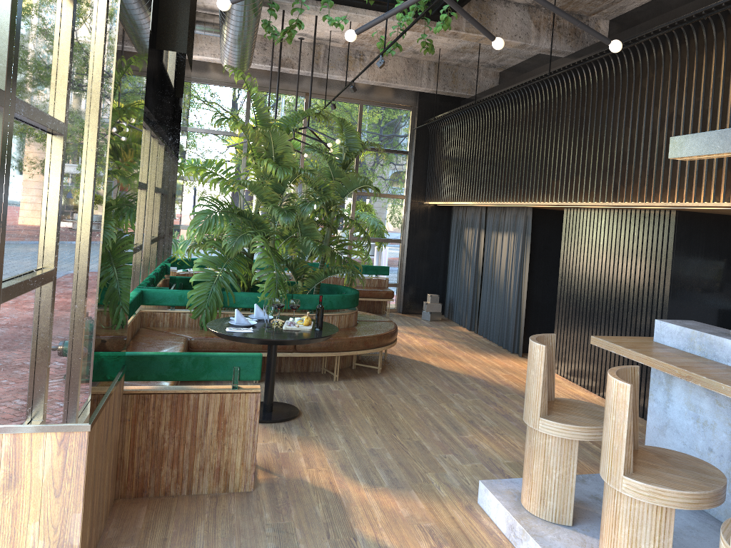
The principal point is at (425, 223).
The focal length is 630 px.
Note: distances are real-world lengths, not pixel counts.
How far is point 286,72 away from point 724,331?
822cm

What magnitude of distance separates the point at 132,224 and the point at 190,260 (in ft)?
22.3

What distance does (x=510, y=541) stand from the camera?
3.55 m

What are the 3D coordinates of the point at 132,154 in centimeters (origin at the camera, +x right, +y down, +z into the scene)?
(-157, -37, 339)

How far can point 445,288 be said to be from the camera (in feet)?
38.5

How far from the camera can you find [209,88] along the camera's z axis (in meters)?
10.6

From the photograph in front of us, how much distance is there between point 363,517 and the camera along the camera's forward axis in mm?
3706

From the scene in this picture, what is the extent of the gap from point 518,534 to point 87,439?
2.23 meters

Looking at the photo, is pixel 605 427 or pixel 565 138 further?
pixel 565 138

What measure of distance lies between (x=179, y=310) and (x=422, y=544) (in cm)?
406

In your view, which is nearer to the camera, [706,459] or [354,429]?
[706,459]

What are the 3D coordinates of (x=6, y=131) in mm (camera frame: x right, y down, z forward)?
(-1713, -374, 2584)

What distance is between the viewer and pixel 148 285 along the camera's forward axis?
21.3 ft

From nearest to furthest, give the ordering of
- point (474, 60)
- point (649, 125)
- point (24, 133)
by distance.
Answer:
1. point (24, 133)
2. point (649, 125)
3. point (474, 60)

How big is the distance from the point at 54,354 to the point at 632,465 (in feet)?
8.37

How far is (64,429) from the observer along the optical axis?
2698 mm

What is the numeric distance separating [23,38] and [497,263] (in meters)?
7.54

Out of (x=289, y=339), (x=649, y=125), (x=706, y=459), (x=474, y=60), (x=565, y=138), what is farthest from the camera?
(x=474, y=60)

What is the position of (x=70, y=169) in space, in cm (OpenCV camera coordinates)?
(-151, -23, 268)

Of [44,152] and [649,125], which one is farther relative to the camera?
[649,125]

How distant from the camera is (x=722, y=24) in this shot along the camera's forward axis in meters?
4.72

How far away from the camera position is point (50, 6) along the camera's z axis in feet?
8.66

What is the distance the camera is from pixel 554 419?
3512mm
